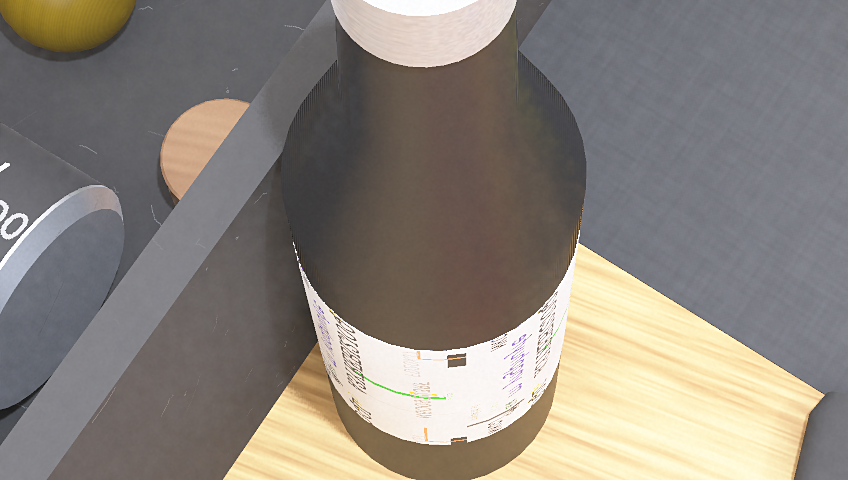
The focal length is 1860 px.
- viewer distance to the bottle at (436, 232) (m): 0.33
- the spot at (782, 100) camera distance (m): 0.52
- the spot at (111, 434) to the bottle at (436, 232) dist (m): 0.09
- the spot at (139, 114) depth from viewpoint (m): 0.52
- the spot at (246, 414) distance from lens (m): 0.47
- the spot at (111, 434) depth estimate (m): 0.38
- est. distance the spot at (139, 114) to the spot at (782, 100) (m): 0.18
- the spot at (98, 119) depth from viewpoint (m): 0.52
